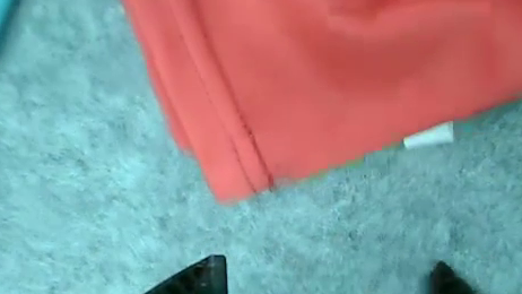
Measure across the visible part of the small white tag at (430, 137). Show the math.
Real size ≈ 1.6 cm
Edge pixels: (405, 146), (453, 130)
Size in the image = √((453 - 405)² + (146 - 130)²) = 51 px
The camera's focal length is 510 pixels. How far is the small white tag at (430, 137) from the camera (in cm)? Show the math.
Distance from the camera = focal length · real size / size in the image = 510 · 1.6 / 51 = 16.0 cm
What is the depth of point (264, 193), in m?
0.174
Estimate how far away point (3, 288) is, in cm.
19.2
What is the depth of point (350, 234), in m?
0.182
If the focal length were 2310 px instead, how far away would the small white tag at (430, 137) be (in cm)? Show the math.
Distance from the camera = focal length · real size / size in the image = 2310 · 1.6 / 51 = 72.5 cm
